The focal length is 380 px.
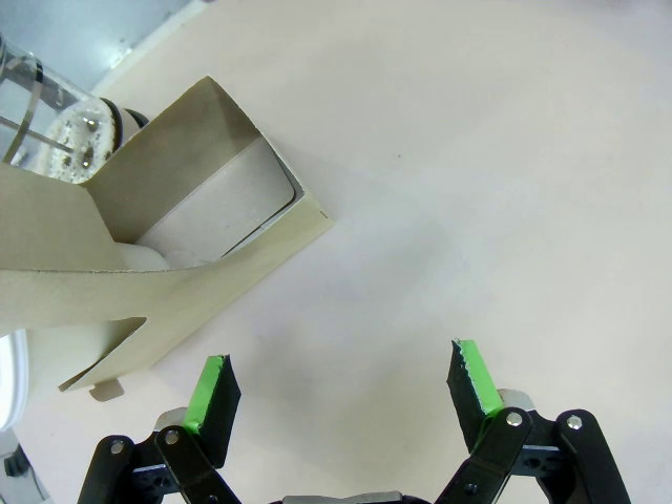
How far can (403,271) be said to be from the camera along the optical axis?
0.23m

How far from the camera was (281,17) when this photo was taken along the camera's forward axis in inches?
10.29

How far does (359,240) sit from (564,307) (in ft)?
0.47

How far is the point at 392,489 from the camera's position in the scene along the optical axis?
222 mm

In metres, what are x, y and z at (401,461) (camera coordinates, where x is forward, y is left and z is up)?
(0.223, -0.043, -0.134)

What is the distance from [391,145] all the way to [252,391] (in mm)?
187

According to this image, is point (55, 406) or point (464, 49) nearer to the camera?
point (464, 49)

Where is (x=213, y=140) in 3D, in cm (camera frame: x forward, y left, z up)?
(21.6, 7.4, 7.1)

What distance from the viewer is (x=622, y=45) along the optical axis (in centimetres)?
22.0

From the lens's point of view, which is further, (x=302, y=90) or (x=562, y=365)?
(x=302, y=90)

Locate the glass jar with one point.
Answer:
(47, 130)

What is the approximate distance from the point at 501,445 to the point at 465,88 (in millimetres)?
233

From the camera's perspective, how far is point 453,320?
0.23m

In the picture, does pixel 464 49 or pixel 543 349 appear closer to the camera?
pixel 543 349

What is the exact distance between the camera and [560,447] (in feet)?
0.26

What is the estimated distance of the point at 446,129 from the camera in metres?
0.24

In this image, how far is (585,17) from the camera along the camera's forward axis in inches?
8.90

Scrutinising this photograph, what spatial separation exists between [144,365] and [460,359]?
8.67 inches
